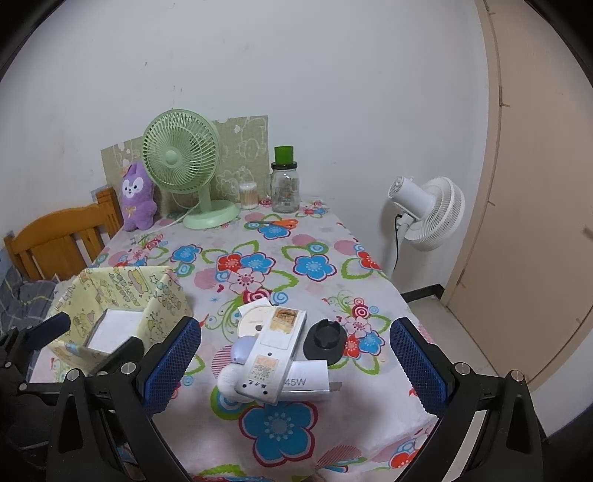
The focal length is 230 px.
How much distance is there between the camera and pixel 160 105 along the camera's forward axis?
1.659ft

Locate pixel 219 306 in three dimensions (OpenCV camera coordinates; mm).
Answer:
(-120, 84, 347)

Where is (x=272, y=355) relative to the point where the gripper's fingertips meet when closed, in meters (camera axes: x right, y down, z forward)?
(-0.024, 0.070, 0.094)

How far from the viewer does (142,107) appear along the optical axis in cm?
48.8

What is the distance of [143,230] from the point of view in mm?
594

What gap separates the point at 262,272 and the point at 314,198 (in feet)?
1.345

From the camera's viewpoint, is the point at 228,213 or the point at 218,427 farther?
the point at 228,213

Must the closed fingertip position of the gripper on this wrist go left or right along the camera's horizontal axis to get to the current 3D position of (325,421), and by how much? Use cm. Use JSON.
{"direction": "right", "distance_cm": 3.2}

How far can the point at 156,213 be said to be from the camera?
687 mm

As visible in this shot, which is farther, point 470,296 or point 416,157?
point 470,296

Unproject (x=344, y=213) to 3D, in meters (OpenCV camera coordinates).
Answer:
(0.191, -0.155, 0.845)

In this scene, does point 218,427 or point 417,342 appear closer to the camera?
point 417,342

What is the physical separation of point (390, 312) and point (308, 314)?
12.8cm

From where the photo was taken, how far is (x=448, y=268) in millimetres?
1175

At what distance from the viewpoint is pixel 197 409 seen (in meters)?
0.202

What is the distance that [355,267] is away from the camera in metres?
0.428

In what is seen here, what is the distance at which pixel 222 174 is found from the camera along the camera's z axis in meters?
0.681

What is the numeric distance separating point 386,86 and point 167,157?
0.729 metres

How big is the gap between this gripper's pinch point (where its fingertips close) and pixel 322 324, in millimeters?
185

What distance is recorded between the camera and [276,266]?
43.4 centimetres

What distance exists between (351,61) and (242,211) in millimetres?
624

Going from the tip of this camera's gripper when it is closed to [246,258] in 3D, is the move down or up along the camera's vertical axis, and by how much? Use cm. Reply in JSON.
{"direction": "up", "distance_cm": 2.8}

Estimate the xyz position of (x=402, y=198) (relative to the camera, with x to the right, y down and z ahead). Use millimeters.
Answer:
(355, -182, 678)

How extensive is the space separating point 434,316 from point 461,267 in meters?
0.342

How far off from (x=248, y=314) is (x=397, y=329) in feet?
0.731

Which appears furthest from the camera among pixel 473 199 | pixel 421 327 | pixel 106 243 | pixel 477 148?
pixel 473 199

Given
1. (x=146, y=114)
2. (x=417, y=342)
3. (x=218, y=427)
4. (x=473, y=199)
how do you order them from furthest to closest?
(x=473, y=199) → (x=146, y=114) → (x=218, y=427) → (x=417, y=342)
